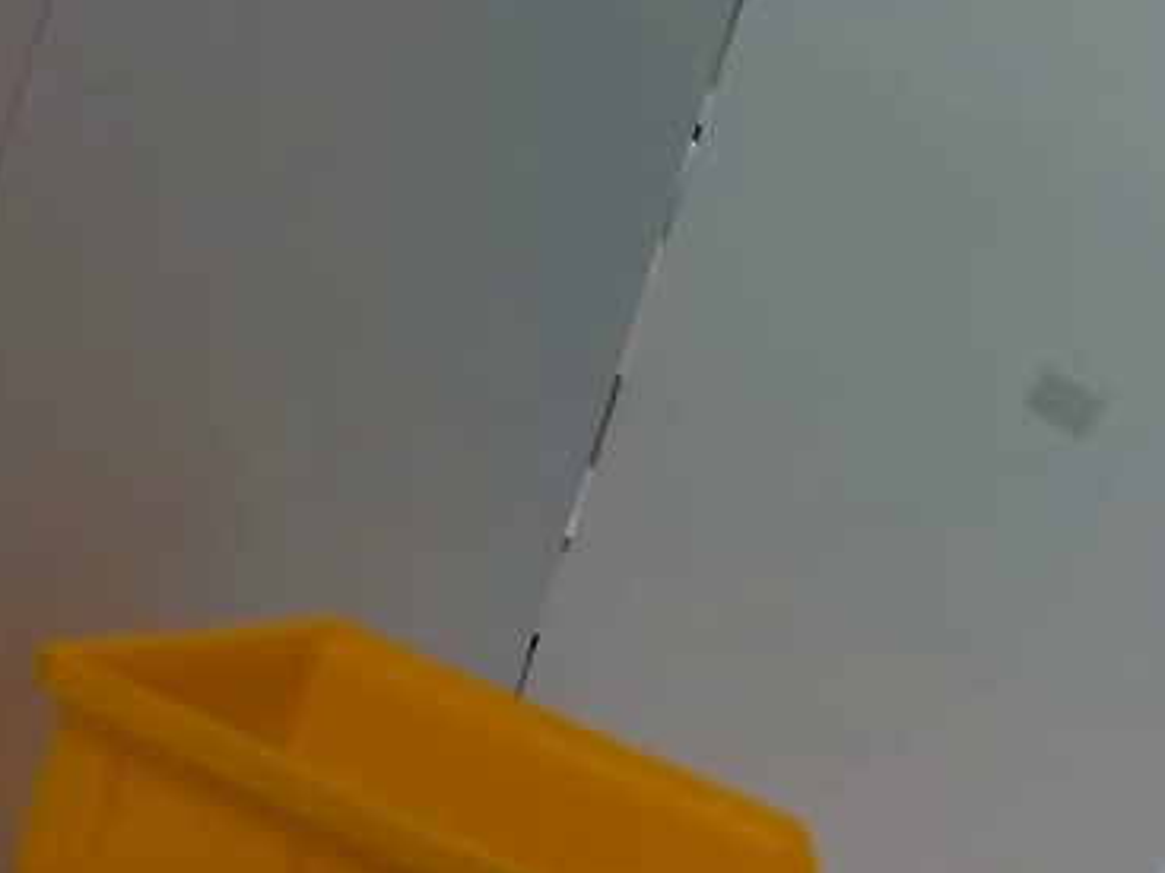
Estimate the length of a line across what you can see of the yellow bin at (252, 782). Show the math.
True size ≈ 19.4 cm
Opposite edges: (39, 790), (722, 790)
Size in pixels = 722 − 39 = 683 px
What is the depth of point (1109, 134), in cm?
84.4
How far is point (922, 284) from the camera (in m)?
0.859
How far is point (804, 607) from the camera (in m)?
0.859
